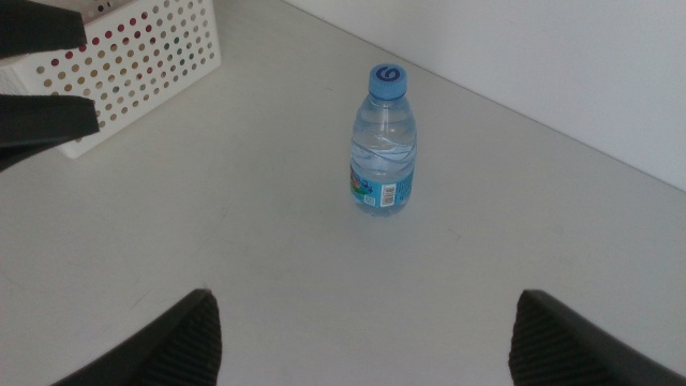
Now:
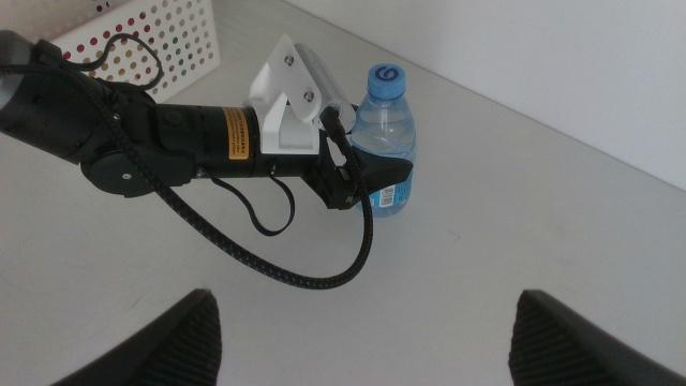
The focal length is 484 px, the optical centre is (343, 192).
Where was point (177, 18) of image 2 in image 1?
[178, 18]
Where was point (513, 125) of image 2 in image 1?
[514, 126]
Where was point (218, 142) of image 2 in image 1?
moved
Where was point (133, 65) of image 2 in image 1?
[135, 65]
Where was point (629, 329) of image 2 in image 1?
[630, 329]
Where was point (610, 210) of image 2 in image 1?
[611, 210]
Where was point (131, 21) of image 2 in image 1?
[133, 21]
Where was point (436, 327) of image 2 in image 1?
[437, 327]
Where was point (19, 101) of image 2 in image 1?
moved
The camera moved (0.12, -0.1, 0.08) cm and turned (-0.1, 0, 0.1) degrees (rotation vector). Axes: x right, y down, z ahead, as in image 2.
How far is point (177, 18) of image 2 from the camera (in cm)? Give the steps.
Same point in image 1: (178, 18)
Lens distortion: small
Corrected for the turn = (178, 18) rotated by (0.1, 0, -0.1) degrees = (178, 17)
Parallax in x = 178 - 177 = 1 px, too small to triangulate
Depth by eye ≈ 58.2 cm
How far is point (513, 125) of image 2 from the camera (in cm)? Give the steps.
Same point in image 1: (514, 126)
Lens distortion: small
Corrected for the turn = (514, 126) rotated by (0.1, 0, -0.1) degrees = (514, 125)
Parallax in x = 514 - 513 = 1 px, too small to triangulate
Depth by eye ≈ 61.1 cm
